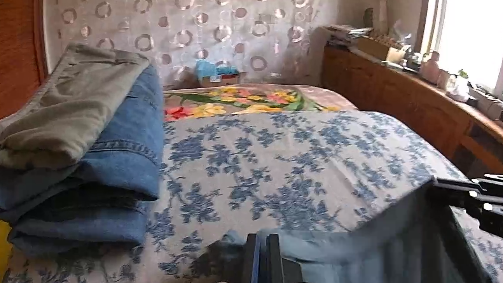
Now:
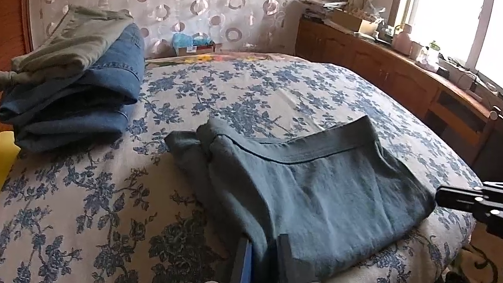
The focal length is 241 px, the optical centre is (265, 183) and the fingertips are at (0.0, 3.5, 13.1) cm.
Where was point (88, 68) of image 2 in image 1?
[83, 158]
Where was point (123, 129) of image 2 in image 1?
[142, 235]
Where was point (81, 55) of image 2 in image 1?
[70, 142]
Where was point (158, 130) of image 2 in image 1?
[189, 234]
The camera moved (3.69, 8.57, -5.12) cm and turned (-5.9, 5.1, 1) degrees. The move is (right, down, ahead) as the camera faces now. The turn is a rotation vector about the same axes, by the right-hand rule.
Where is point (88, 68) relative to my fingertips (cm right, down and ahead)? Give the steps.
In image 1: (83, 158)
Lens distortion: too large to triangulate
Depth by eye ≈ 17.0 cm
Right of the camera ≈ -17.5 cm
Down from the camera ≈ -11.4 cm
From the fingertips = (right, down, depth) − fingertips = (-17.5, -11.4, 17.0) − (0.0, 3.5, 13.1) = (-17.5, -14.9, 3.9) cm
Is that point where the fingertips would close? no
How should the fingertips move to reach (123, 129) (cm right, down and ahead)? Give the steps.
In image 1: (142, 235)
Lens distortion: too large to triangulate
Depth by eye ≈ 22.4 cm
Right of the camera ≈ -15.4 cm
Down from the camera ≈ -5.9 cm
From the fingertips = (right, down, depth) − fingertips = (-15.4, -5.9, 22.4) − (0.0, 3.5, 13.1) = (-15.4, -9.4, 9.3) cm
Is that point where the fingertips would close? no
